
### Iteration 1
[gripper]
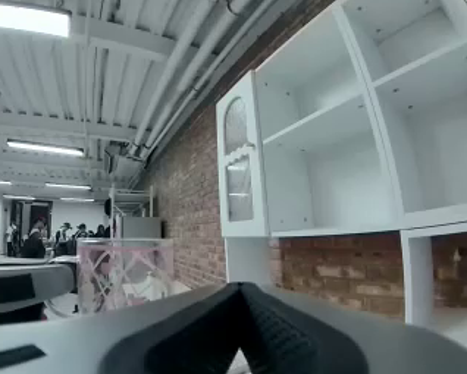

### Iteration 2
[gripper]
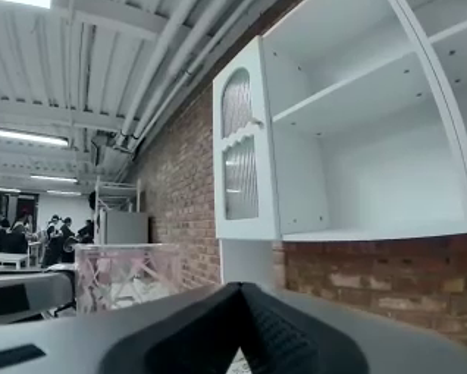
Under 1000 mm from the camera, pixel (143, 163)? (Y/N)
N
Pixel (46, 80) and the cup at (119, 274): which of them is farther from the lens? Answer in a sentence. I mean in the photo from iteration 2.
My answer is pixel (46, 80).
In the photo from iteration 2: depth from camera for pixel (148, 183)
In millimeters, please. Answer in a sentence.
I'd estimate 2961 mm.
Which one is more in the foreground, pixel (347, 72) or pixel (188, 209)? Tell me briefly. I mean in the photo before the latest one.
Should be pixel (347, 72).
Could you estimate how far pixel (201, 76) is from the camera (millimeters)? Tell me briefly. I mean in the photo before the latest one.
Close to 1748 mm.
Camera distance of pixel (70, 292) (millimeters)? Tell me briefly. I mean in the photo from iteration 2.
Somewhere near 143 mm.
